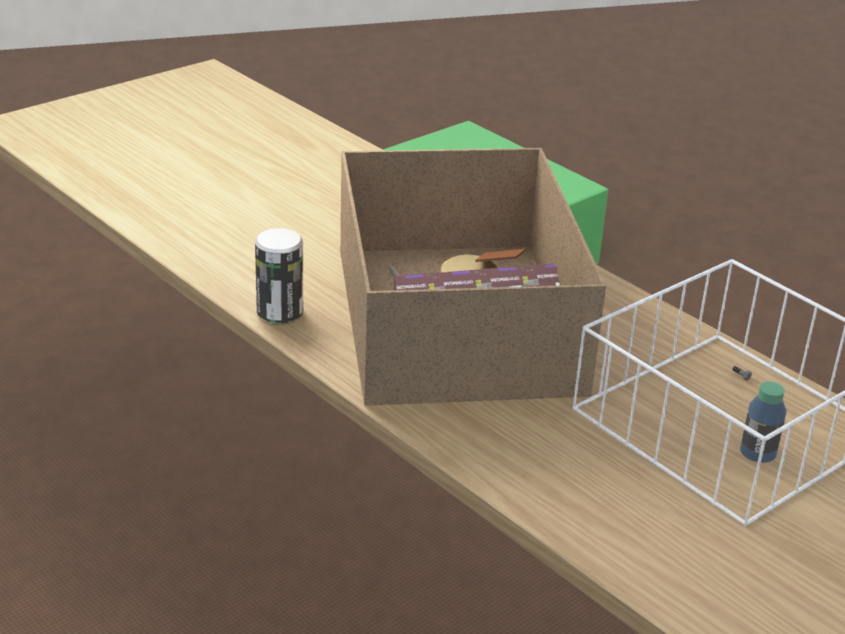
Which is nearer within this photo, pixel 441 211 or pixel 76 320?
pixel 441 211

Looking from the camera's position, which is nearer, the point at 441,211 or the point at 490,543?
the point at 441,211

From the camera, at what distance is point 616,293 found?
2.010 metres

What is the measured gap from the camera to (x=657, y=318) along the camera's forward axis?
1789 millimetres

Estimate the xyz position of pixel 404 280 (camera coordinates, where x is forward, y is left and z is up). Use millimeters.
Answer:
(1795, 24, 49)

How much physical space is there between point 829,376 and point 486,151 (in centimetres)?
161.6

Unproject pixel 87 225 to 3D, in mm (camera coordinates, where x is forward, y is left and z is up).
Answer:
(3772, 932, 254)

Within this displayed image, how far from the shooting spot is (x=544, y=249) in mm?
2012

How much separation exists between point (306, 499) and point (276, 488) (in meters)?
0.073

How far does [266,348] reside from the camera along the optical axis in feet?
6.140

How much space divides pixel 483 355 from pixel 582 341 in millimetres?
127

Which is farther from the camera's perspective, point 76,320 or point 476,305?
point 76,320

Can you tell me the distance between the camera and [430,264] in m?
2.052

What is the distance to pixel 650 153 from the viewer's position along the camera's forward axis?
4.335m

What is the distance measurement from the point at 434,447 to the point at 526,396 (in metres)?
0.163

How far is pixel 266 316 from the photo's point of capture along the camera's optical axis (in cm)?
189.0

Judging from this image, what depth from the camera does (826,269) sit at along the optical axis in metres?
3.745
